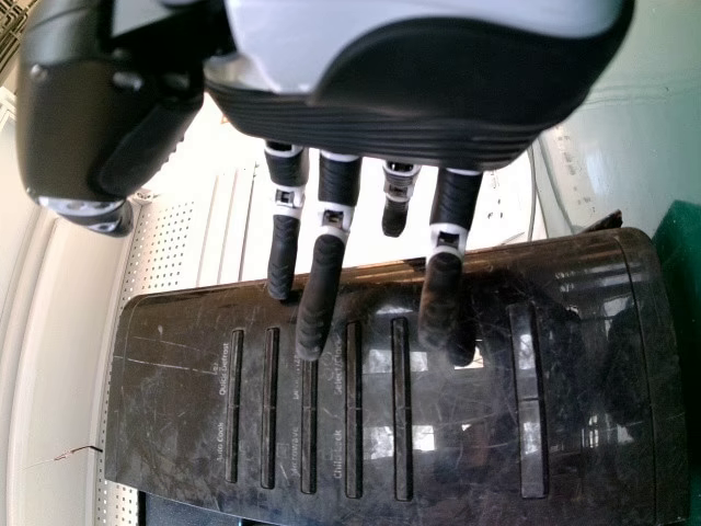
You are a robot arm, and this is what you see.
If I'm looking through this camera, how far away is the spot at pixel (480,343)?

Roughly 12.9 cm

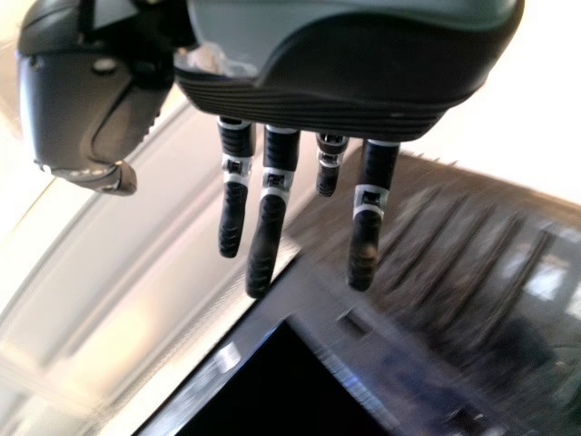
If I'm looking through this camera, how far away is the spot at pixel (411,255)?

Roughly 17.3 cm

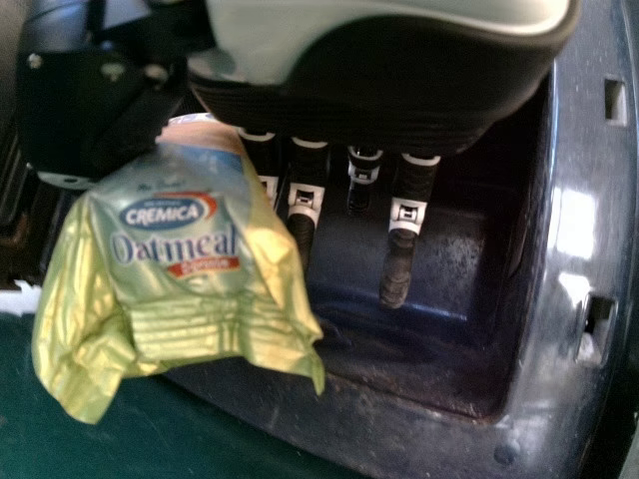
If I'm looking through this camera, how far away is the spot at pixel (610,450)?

Roughly 8.4 cm

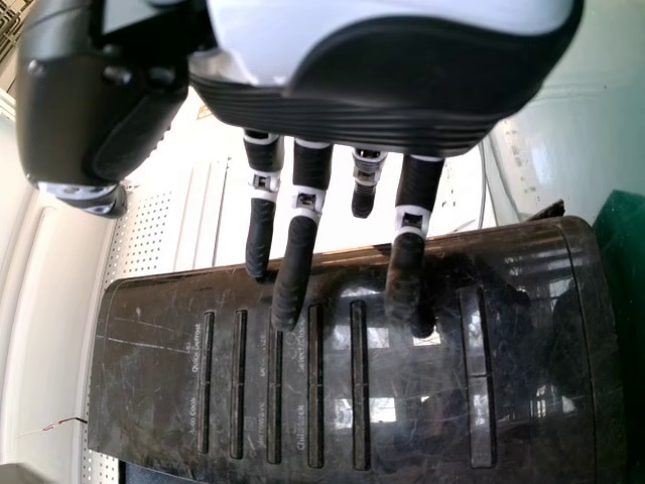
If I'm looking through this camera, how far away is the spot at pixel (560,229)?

Roughly 12.7 cm

